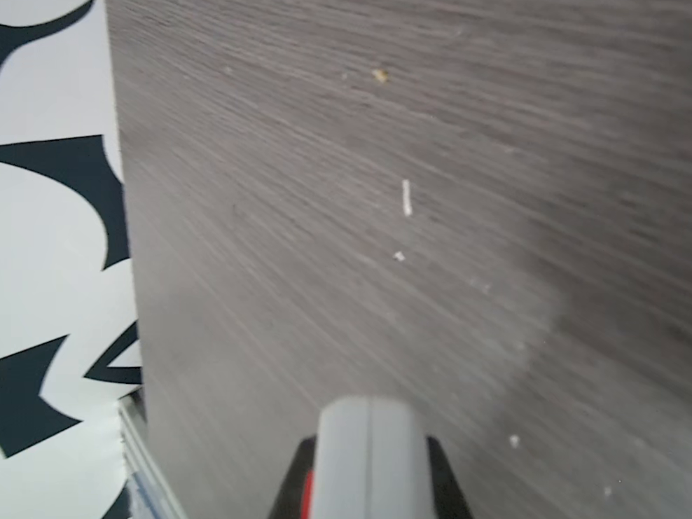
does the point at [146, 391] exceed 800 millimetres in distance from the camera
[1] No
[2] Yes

1

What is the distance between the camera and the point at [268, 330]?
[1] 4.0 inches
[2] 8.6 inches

2

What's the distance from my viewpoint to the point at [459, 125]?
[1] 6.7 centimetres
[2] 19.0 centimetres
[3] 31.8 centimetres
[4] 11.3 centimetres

4

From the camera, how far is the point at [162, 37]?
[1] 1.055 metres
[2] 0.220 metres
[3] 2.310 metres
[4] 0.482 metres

2

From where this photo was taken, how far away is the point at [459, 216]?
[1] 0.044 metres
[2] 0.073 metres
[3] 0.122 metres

3

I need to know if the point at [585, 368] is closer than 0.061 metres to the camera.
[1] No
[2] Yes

1

